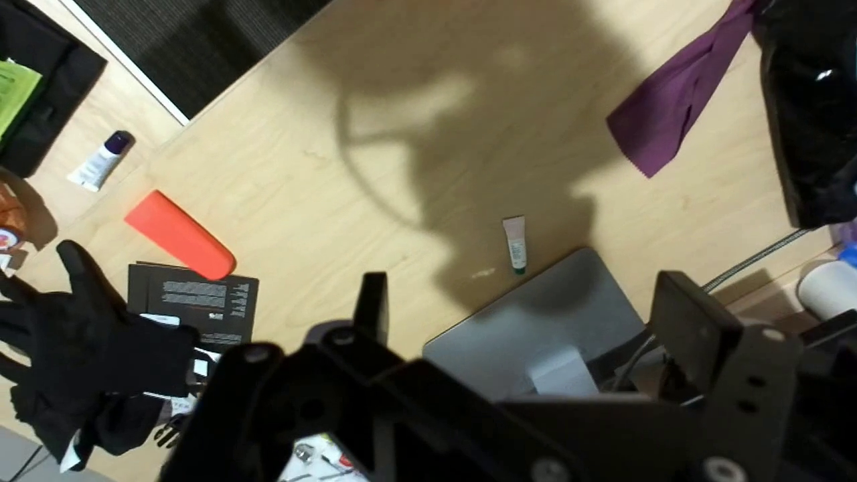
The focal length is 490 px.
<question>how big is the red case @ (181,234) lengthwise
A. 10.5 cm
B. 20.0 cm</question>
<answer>A. 10.5 cm</answer>
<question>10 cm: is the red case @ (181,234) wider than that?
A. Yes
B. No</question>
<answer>B. No</answer>
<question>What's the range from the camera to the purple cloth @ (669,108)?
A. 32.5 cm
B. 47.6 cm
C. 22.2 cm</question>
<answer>B. 47.6 cm</answer>
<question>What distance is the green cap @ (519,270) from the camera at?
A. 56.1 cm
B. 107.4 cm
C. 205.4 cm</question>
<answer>A. 56.1 cm</answer>
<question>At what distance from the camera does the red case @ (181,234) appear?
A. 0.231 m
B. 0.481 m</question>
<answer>B. 0.481 m</answer>
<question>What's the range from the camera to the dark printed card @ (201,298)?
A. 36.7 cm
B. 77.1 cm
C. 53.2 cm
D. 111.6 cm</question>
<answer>C. 53.2 cm</answer>
